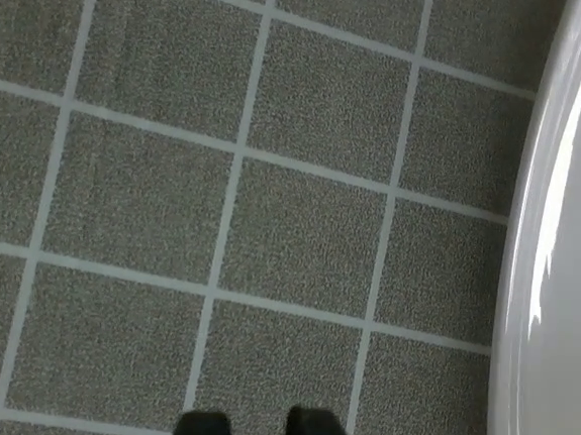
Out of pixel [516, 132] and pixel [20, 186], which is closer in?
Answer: pixel [20, 186]
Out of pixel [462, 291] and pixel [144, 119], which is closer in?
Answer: pixel [144, 119]
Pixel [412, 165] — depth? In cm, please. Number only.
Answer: 26.6
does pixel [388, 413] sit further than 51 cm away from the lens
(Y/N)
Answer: N
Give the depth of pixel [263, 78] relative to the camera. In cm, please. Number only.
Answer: 24.9
